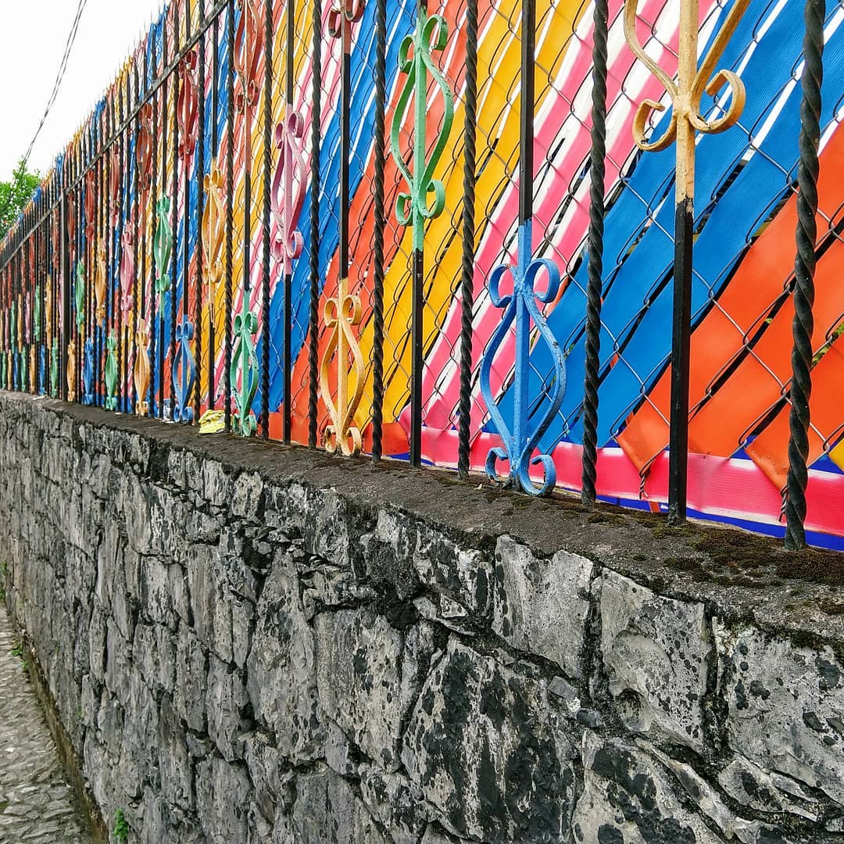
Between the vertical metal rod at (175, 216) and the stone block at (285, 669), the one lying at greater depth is the vertical metal rod.
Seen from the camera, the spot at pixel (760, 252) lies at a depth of 192 cm.
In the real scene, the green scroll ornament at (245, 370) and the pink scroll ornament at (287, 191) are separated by 50 cm, point to point.
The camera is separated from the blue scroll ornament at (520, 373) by 212 cm.
